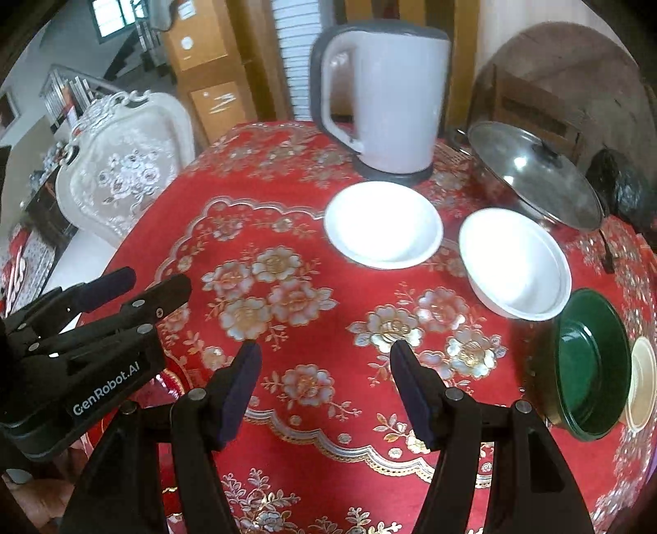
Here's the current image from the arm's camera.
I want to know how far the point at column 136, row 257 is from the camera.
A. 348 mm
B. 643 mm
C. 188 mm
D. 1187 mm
A.
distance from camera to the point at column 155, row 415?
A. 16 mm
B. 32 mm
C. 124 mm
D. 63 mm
D.
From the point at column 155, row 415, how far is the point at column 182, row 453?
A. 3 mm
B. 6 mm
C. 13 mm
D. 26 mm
D.
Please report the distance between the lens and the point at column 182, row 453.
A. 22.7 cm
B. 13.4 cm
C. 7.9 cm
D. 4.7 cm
D.
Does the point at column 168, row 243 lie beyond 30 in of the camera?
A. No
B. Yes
A.
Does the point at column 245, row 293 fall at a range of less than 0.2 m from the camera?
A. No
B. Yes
A.
